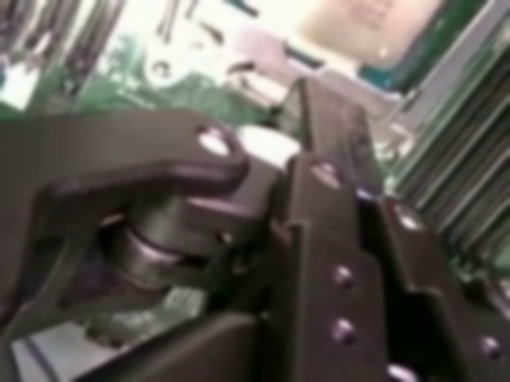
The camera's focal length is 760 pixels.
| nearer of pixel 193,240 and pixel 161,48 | pixel 193,240 |
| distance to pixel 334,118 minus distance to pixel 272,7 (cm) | -2.5 |
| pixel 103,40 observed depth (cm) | 19.2 |
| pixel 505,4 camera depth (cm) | 18.3 |
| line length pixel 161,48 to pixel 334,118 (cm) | 6.0 |
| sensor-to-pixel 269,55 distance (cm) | 18.8 |
